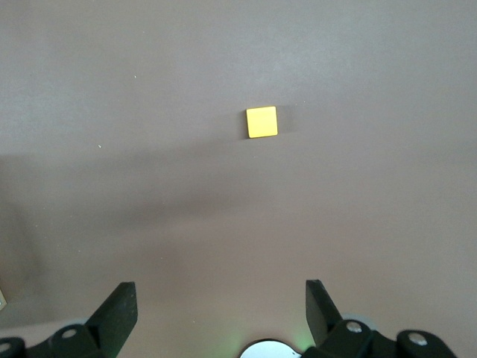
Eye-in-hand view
Your fingertips get to the block at x=262, y=124 if you move the hand 5.3 centimeters to the right, 11.6 centimeters up and 35.4 centimeters forward.
